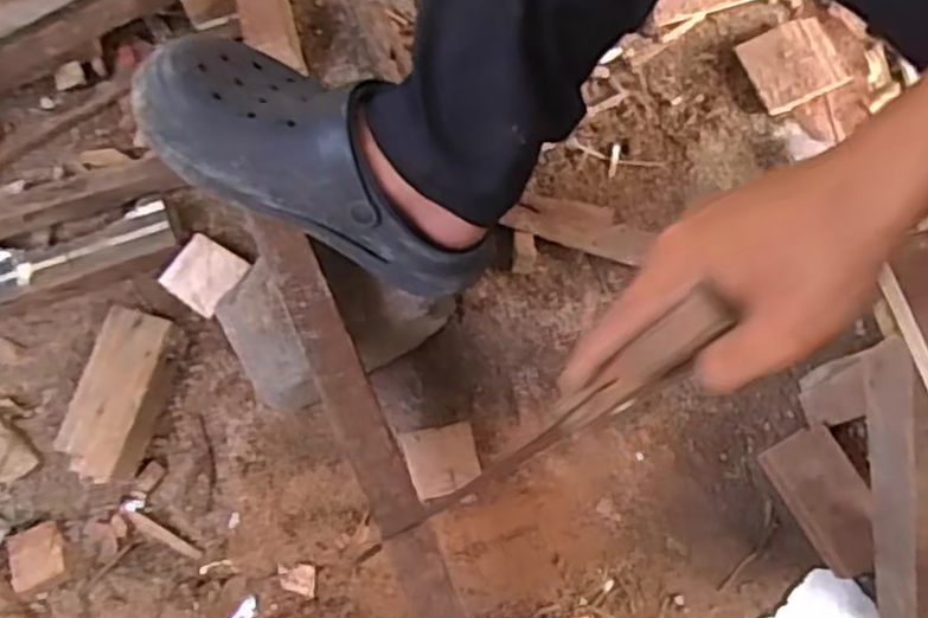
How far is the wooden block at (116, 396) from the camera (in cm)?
70.8
